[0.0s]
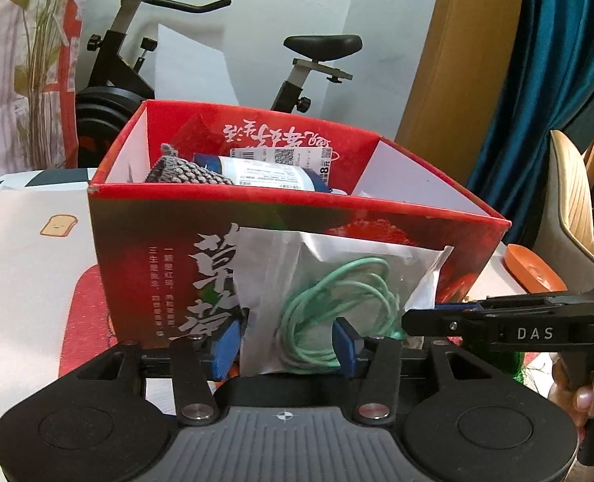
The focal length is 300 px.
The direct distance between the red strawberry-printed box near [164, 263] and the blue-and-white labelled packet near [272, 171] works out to 177 mm.
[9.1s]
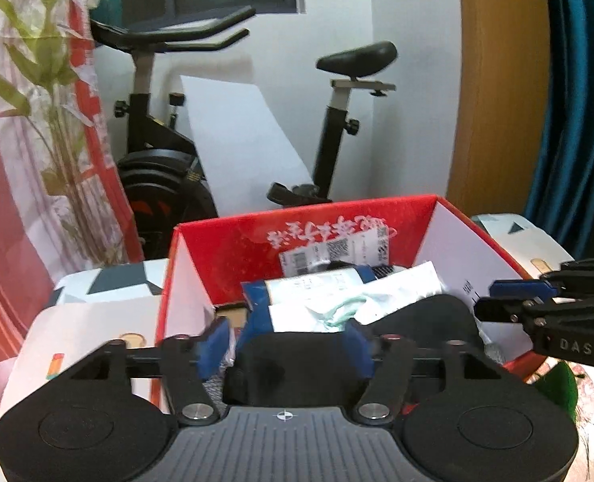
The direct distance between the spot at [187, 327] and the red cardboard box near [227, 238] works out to 108 mm.
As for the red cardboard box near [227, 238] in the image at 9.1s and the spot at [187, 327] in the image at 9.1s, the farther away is the red cardboard box near [227, 238] in the image at 9.1s.
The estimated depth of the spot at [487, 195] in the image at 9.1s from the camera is 704 mm.
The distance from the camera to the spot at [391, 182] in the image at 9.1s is 1109 mm.
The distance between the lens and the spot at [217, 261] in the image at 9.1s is 316 mm.
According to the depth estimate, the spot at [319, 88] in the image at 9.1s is 1043 mm from the camera.
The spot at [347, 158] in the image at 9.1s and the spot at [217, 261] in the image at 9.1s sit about 1030 mm from each other.
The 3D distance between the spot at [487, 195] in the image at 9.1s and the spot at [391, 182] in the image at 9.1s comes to 448 mm.
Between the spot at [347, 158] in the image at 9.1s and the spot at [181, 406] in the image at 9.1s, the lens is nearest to the spot at [181, 406] in the image at 9.1s.
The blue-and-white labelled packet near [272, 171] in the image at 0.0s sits 282 mm from the camera.
